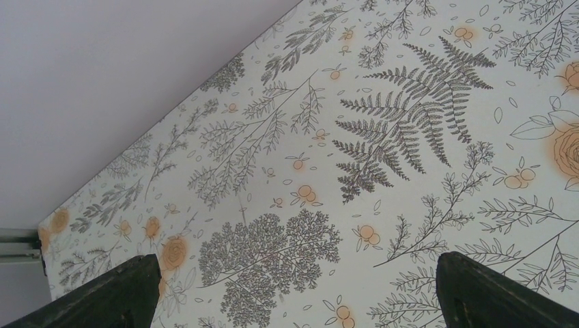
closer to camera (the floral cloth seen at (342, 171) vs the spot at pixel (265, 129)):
floral cloth seen at (342, 171)
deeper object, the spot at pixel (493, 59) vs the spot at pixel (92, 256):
spot at pixel (92, 256)
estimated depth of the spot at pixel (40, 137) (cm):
28.9
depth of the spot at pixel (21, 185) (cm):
31.9
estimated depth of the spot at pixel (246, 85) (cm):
29.9
